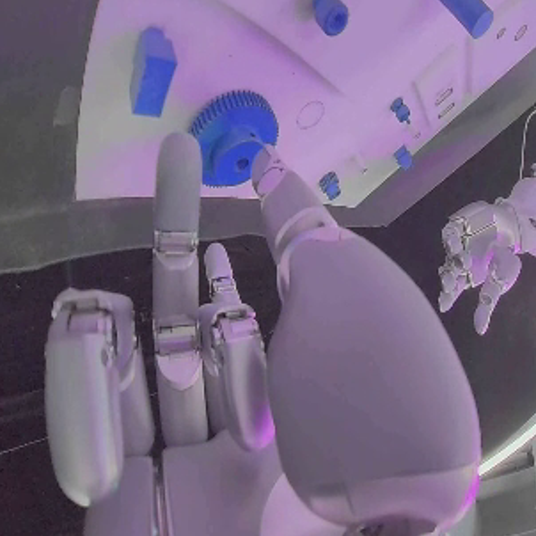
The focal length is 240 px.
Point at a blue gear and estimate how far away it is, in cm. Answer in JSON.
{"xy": [233, 126], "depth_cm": 12.8}
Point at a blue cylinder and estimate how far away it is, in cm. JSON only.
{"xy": [331, 11], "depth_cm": 7.5}
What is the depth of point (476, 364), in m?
0.822
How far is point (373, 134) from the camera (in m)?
0.231
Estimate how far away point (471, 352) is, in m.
0.836
